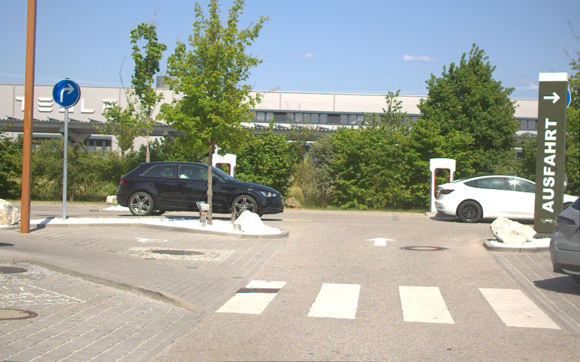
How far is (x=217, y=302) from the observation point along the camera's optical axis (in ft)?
38.8

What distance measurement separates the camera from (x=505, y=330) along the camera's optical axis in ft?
31.9

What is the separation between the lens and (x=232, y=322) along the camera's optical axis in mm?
10271

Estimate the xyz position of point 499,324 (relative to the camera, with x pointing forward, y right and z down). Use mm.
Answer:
(10184, 2077, 1437)

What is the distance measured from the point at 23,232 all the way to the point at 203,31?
569 cm

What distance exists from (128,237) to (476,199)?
46.2 feet

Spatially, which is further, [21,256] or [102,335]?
[21,256]

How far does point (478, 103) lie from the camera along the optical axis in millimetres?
36807

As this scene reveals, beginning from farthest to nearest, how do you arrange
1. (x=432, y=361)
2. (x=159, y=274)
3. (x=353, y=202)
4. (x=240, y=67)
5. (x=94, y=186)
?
1. (x=94, y=186)
2. (x=353, y=202)
3. (x=240, y=67)
4. (x=159, y=274)
5. (x=432, y=361)

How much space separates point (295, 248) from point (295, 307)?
21.2 ft

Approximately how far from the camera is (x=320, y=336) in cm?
947

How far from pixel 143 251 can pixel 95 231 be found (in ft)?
13.2

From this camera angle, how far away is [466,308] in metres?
11.2

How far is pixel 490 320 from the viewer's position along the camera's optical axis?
1040 cm

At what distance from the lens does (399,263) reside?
15.7 metres

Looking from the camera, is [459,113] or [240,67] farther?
[459,113]

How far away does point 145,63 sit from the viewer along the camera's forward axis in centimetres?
3373

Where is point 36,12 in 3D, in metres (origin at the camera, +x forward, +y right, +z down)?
(19.18, -4.66, -3.03)

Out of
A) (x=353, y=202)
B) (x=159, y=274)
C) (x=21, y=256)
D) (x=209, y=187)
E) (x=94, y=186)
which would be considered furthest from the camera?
(x=94, y=186)

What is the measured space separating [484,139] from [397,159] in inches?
156

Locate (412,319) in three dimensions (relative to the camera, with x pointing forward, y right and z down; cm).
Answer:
(1050, 126, 144)

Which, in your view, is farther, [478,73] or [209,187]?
[478,73]

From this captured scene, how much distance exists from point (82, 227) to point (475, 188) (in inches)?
525
